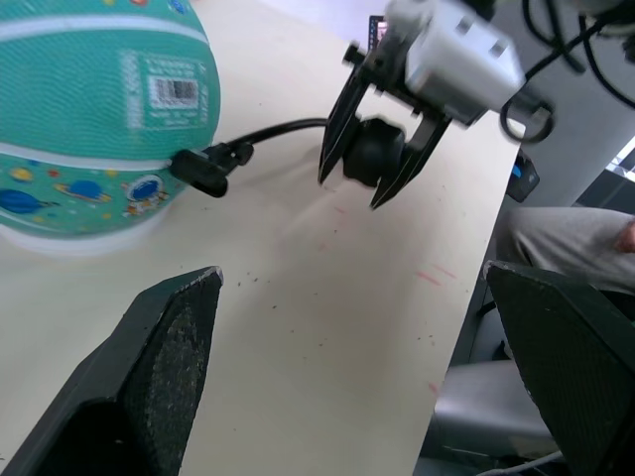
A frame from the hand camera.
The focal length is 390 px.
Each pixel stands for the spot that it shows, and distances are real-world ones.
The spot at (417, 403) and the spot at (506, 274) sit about 16.5cm from each other.
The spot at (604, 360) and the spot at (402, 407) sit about 18.0cm from each other.
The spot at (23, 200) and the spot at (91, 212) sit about 3.0cm from each other.
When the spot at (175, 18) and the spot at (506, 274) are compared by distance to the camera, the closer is the spot at (506, 274).
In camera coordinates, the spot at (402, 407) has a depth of 22.3cm.
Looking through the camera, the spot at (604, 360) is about 6.1cm away.
